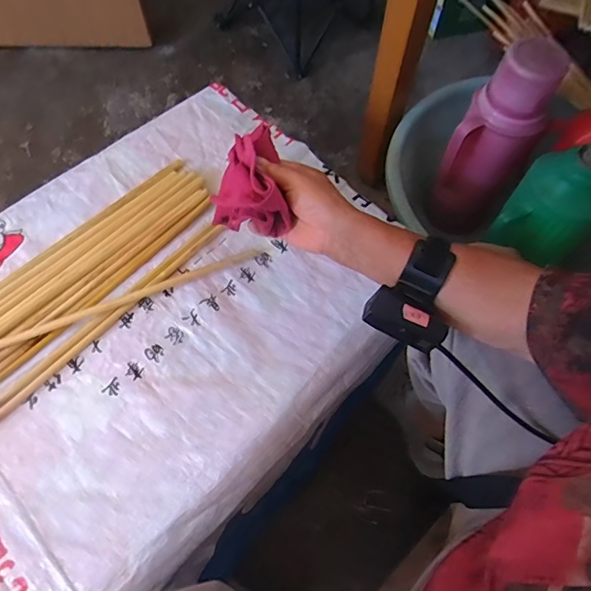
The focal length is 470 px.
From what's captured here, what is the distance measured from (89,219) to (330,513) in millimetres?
543

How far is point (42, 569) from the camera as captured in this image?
435 mm

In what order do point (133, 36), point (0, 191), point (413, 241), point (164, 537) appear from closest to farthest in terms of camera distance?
point (413, 241) < point (164, 537) < point (0, 191) < point (133, 36)

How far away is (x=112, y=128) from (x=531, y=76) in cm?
83.4

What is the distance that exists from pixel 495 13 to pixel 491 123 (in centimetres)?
31.3

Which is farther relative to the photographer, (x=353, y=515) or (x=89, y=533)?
(x=353, y=515)

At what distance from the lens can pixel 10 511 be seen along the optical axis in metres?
0.459

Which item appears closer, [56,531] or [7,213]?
[56,531]

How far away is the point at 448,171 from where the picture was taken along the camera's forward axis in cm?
77.5

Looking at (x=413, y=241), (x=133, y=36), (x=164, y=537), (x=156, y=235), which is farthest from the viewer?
(x=133, y=36)

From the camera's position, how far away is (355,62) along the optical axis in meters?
1.160

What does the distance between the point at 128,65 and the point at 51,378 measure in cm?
88.0

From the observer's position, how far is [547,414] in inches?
16.29

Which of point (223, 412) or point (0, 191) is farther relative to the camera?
point (0, 191)

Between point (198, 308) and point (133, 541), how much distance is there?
0.247 metres

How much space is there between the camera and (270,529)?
27.03 inches

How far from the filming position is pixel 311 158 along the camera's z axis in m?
0.645

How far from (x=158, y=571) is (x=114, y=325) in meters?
0.261

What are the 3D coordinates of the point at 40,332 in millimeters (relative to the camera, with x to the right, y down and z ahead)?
(-285, 42, 524)

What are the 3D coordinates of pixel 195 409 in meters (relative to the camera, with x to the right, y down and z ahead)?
(-0.108, 0.122, 0.506)

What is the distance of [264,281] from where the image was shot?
0.574 meters

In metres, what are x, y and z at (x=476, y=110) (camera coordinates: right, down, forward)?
(0.263, -0.270, 0.683)

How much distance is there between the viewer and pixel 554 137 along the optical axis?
65.0 centimetres
